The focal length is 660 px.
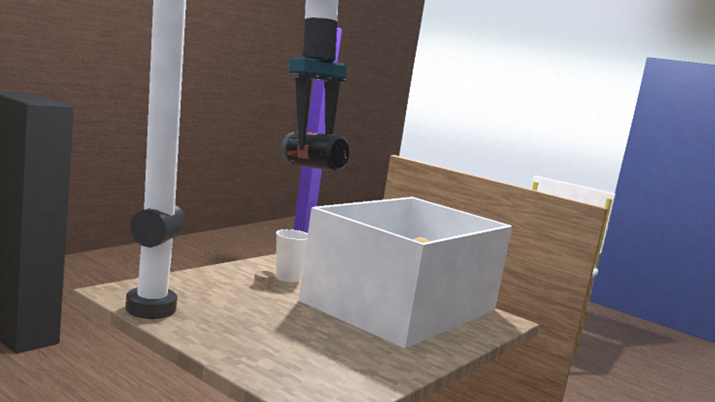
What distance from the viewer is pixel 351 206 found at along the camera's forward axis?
1.564 metres

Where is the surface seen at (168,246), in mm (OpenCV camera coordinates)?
(-367, 88, 1297)

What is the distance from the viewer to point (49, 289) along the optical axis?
2.580 m

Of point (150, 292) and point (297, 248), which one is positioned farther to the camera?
point (297, 248)

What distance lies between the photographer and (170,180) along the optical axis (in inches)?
49.90

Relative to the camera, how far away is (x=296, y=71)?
1148 millimetres

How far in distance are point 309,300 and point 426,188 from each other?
740 millimetres

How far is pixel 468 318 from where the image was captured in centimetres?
153.0

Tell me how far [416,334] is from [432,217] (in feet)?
1.479

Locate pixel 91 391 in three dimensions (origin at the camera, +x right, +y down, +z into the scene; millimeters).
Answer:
(-934, 672, 2350)

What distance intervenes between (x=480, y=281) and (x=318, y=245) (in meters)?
0.389

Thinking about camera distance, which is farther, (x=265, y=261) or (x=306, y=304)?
(x=265, y=261)

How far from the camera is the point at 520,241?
6.250 feet

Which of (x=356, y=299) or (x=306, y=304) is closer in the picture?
(x=356, y=299)

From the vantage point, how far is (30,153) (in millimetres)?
2401

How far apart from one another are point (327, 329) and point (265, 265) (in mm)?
407

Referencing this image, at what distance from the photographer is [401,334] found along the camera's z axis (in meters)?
1.332
